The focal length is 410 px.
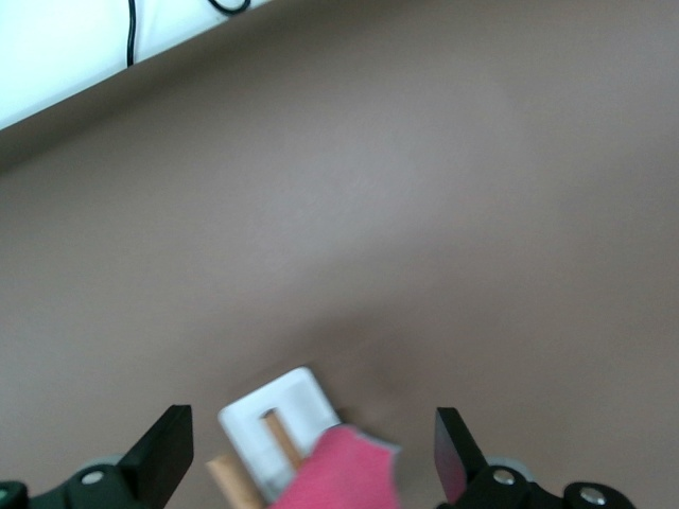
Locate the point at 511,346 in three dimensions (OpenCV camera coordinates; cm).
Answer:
(18.8, 9.7, 45.5)

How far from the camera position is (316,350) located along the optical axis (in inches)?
17.62

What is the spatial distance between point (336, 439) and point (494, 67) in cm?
41.5

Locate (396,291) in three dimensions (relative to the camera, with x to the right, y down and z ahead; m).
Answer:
(0.058, 0.035, 0.447)

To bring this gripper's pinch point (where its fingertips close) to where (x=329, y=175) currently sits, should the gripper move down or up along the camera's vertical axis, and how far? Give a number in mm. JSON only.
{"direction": "up", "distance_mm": 151}

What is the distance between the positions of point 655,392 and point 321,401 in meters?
0.379

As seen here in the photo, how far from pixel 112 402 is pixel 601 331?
0.545m

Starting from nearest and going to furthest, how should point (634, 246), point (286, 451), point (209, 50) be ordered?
point (286, 451)
point (209, 50)
point (634, 246)

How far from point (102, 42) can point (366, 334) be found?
0.411m

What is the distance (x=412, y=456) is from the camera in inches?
18.03

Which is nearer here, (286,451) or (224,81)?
(286,451)

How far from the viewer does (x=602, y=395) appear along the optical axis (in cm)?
46.3

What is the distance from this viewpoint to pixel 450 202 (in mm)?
444

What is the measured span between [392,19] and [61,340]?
1.612ft

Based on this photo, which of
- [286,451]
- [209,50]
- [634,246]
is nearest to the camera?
[286,451]

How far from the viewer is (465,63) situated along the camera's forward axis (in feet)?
1.433

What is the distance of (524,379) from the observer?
1.503 ft

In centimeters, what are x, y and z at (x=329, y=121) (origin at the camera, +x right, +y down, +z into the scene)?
(-1.4, -14.6, 43.5)

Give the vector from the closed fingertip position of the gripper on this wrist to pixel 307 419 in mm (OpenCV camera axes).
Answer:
(-29, 113, 283)

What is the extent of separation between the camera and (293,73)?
430 millimetres

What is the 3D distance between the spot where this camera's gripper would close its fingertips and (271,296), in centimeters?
28.7

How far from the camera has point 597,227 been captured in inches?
17.81

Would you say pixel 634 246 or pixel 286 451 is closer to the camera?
pixel 286 451

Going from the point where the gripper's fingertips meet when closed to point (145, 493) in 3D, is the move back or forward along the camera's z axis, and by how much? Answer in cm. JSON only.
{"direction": "back", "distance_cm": 5.0}

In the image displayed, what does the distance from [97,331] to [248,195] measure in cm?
21.9

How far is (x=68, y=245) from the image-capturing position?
0.432 m
